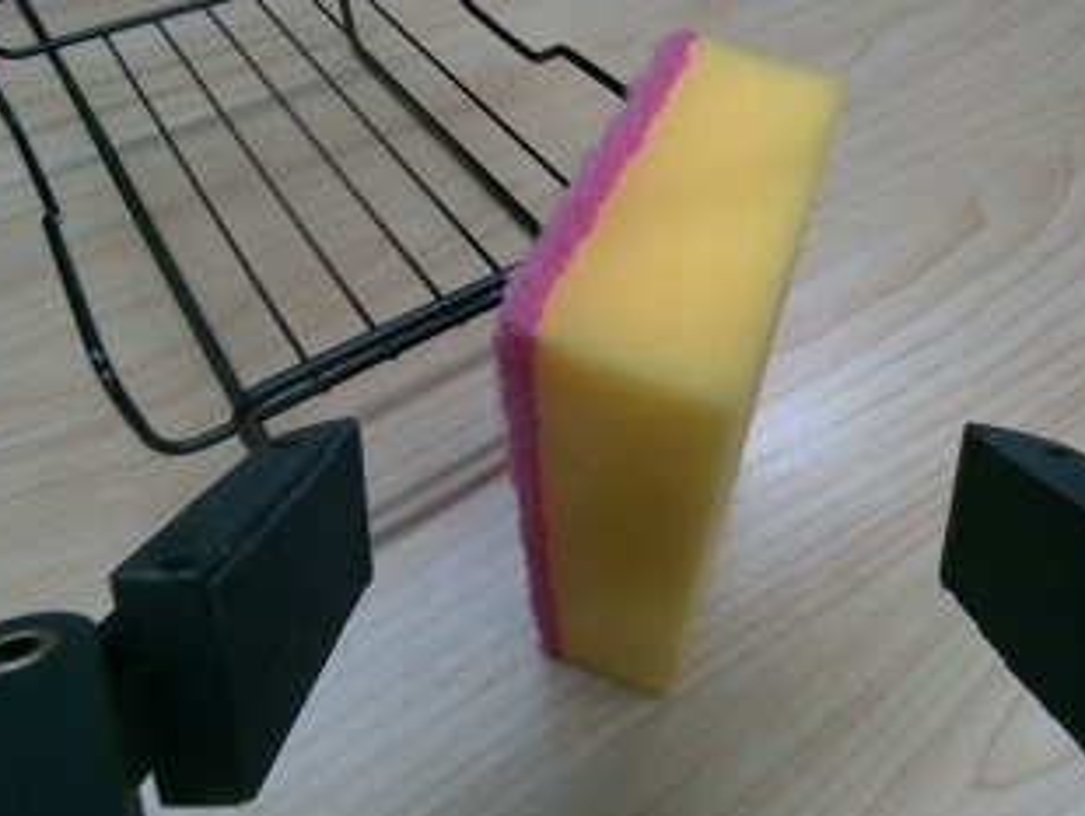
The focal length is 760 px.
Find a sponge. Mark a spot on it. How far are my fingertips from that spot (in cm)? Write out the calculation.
Where the fingertips would meet: pixel (649, 471), depth ≈ 11.4 cm
Sponge: pixel (642, 299), depth ≈ 8.6 cm
Forward = object depth - fingertip depth = 8.6 - 11.4 = -2.8 cm
Right of the fingertips ≈ -0.3 cm
Down from the fingertips ≈ -2.1 cm
Total distance = sqrt(forward^2 + right^2 + down^2) = sqrt((-2.8)^2 + (-0.3)^2 + (-2.1)^2) = 3.5 cm
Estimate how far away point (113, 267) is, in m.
0.242
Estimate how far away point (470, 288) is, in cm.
17.4
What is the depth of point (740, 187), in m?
0.098
